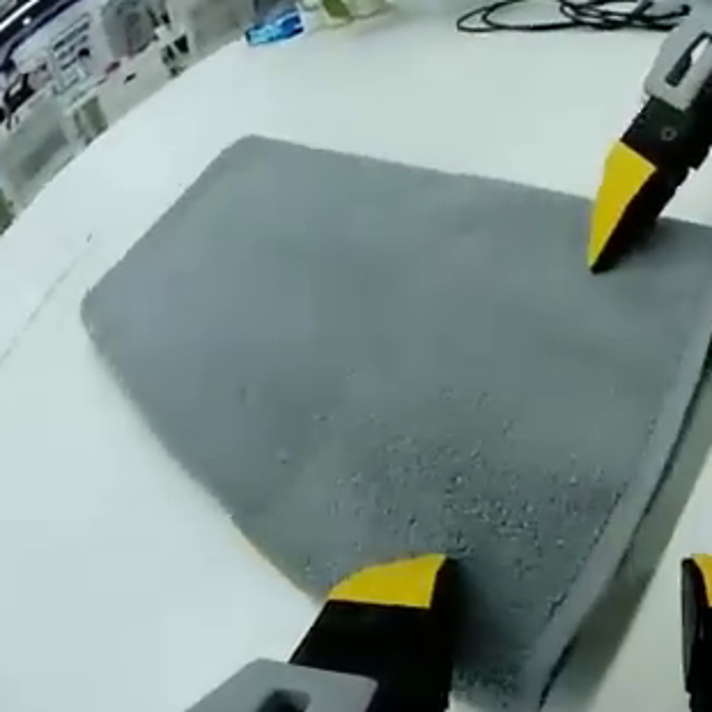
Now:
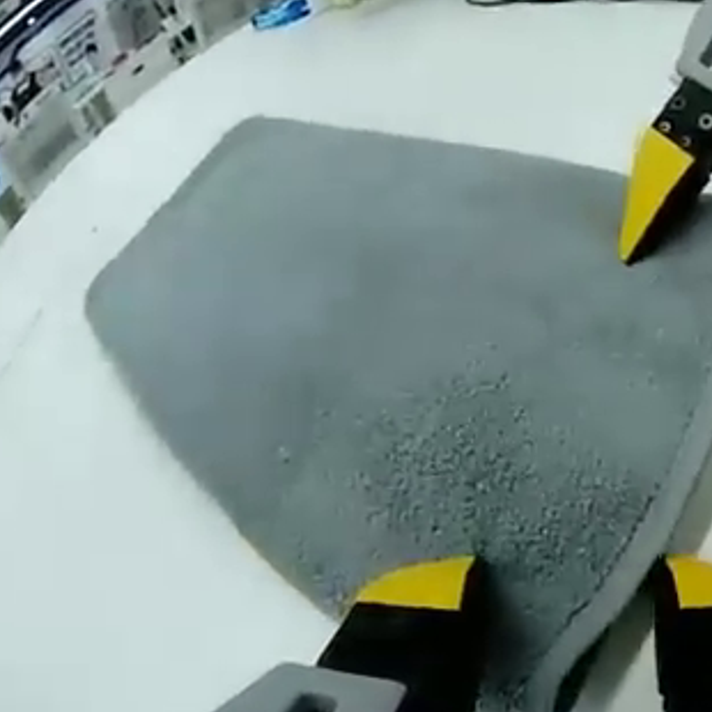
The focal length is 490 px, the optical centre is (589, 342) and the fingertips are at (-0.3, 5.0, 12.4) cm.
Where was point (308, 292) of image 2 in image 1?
[300, 307]
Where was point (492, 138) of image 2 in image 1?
[479, 166]
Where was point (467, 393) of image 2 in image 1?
[451, 400]
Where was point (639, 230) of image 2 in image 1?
[604, 239]
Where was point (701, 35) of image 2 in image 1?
[668, 57]
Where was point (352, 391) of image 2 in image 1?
[344, 399]
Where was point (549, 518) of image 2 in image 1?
[529, 512]
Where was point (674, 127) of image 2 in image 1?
[638, 139]
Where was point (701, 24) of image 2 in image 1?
[669, 47]
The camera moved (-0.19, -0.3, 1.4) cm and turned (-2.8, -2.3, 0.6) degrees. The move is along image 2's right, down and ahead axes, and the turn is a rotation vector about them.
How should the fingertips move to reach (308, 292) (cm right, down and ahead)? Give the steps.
Same point in image 1: (300, 307)
Lens distortion: too large to triangulate
Depth ≈ 17.4 cm
Right of the camera ≈ -11.3 cm
Down from the camera ≈ -2.0 cm
Offset = (right, down, depth) - fingertips = (-11.3, -2.0, 17.4) - (-0.3, 5.0, 12.4) = (-11.0, -7.0, 5.0) cm
Between the fingers? no
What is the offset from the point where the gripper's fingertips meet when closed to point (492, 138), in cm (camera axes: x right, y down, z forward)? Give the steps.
Same point in image 1: (479, 166)
Lens distortion: too large to triangulate
Depth ≈ 25.2 cm
Right of the camera ≈ -5.4 cm
Down from the camera ≈ -11.3 cm
Offset = (right, down, depth) - fingertips = (-5.4, -11.3, 25.2) - (-0.3, 5.0, 12.4) = (-5.1, -16.3, 12.8) cm
Between the fingers? no
